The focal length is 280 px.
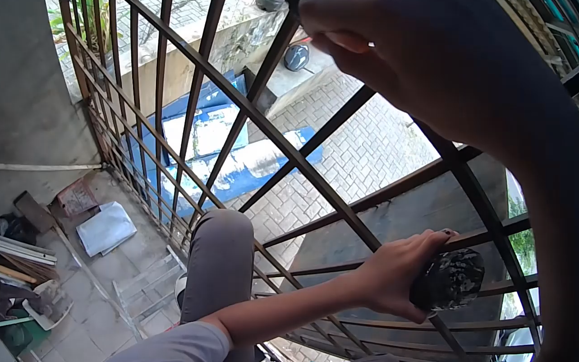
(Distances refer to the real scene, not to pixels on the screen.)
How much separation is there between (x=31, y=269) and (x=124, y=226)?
2.379ft

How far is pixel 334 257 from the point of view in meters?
1.740

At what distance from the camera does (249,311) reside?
1.313 feet

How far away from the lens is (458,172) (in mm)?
241

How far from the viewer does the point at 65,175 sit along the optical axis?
1377mm

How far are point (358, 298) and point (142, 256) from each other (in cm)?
173.1

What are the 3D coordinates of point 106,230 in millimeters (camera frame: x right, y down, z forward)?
(-1210, 344, 1541)

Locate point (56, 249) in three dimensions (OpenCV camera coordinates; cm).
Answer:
(-145.6, 45.8, 126.2)

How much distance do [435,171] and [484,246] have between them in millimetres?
159

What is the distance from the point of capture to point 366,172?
3185 mm

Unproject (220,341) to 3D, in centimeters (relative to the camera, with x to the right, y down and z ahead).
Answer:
(-9.7, 24.3, 36.0)

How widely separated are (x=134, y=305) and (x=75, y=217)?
732 millimetres

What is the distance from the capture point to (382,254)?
0.376m

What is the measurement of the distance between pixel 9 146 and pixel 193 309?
3.964ft

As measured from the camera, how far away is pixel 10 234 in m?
0.971

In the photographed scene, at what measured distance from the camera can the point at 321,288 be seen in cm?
38.4

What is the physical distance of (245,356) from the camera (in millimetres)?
493
